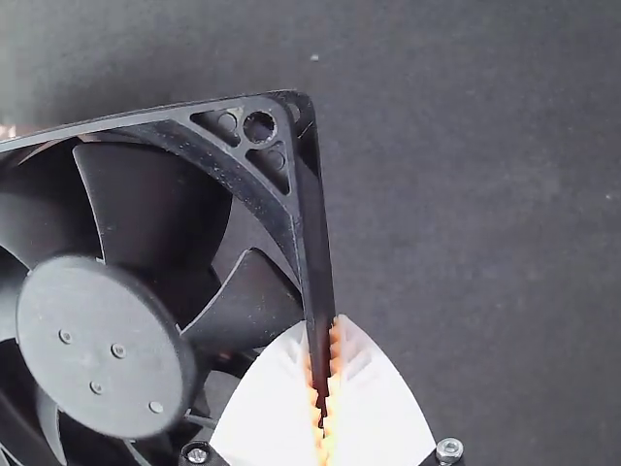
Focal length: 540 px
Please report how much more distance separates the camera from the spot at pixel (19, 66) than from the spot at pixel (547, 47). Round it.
9cm
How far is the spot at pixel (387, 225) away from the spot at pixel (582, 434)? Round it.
18cm
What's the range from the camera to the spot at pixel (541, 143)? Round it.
27cm
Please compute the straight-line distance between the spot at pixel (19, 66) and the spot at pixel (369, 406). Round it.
41cm
